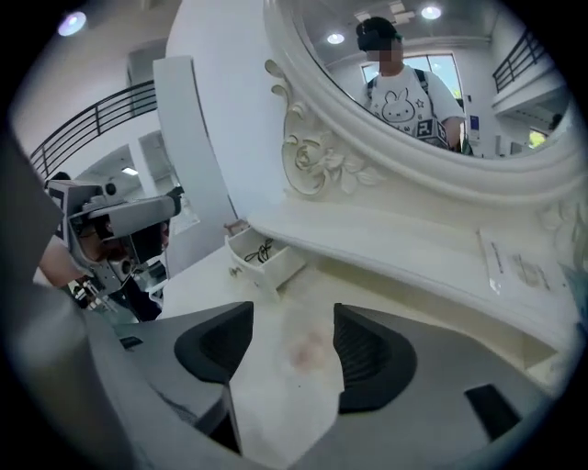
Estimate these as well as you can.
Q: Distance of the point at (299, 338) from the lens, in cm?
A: 15.4 cm
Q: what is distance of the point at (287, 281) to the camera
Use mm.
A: 241 mm
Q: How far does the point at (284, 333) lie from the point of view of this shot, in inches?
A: 6.4 in
